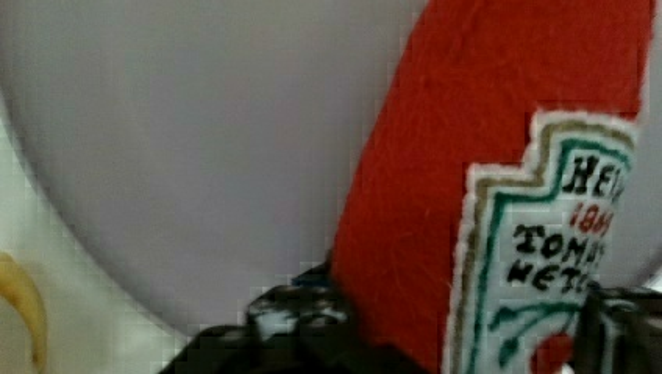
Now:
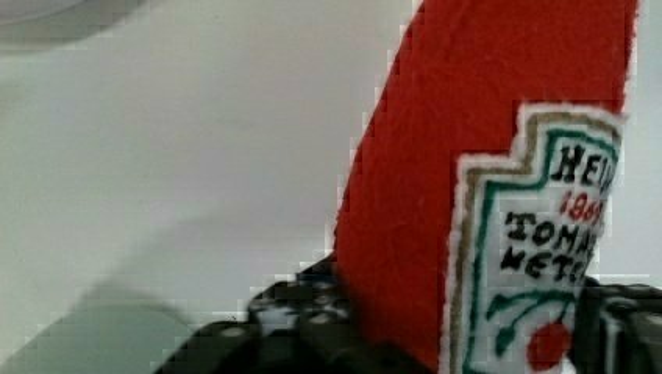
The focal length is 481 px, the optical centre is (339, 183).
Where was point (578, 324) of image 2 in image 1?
on the gripper
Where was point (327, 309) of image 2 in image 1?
on the gripper
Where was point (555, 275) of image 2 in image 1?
moved
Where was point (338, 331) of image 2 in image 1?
on the gripper
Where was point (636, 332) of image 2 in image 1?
on the gripper
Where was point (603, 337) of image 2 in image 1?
on the gripper
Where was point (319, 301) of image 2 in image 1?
on the gripper
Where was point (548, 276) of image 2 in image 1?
moved
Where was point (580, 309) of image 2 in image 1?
on the gripper
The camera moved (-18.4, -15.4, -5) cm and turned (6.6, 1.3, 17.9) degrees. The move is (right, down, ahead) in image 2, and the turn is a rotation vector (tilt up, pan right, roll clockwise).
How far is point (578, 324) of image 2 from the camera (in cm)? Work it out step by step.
In image 1: it moves with the camera, so can't triangulate
Estimated depth: about 12.7 cm
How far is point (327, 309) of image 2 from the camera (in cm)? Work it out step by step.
In image 1: it moves with the camera, so can't triangulate
Estimated depth: about 11.5 cm
